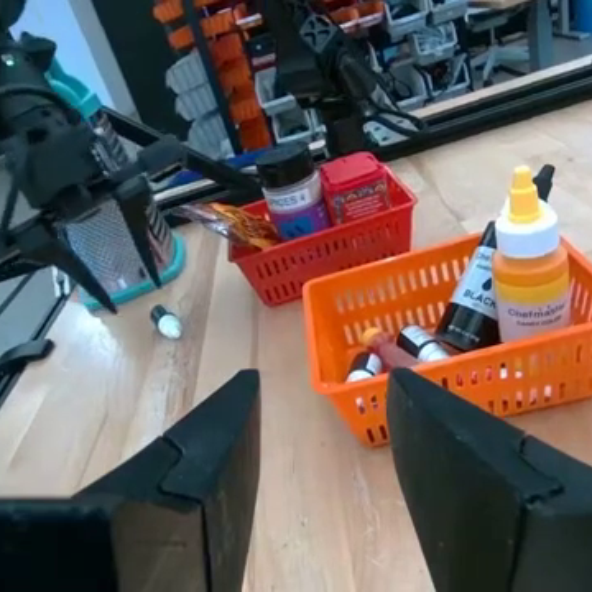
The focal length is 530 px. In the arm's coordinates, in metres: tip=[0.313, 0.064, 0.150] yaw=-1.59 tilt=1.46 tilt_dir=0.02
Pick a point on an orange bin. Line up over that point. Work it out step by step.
Orange bin: at (464, 329)
Spot straight below the gripper: below the image
Gap right in the image ≈ 0.065 m
Gap up in the image ≈ 0.171 m
Image right, in the arm's axes = (cos(yaw), sin(yaw)) = (cos(-1.59), sin(-1.59)) = (-0.019, -1.000)
Image up, in the arm's axes = (-sin(yaw), cos(yaw)) = (1.000, -0.019)
Move = gap right × image right + gap up × image up = 0.065 × (-0.019, -1.000) + 0.171 × (1.000, -0.019) = (0.170, -0.068) m
Target = tip + move = (0.313, 0.064) + (0.170, -0.068) = (0.483, -0.004) m
Distance to move = √(0.170² + (-0.068)²) = 0.183 m
Lined up before the move (within 0.02 m)? 0.183 ≥ 0.02, so no
